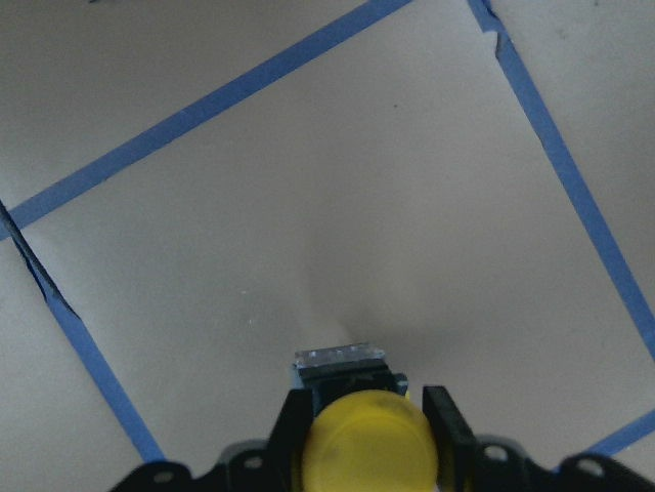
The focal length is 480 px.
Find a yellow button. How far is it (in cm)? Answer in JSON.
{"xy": [369, 441], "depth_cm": 13.2}
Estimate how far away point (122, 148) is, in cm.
22.2
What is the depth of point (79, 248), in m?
0.224
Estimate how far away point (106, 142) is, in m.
0.222
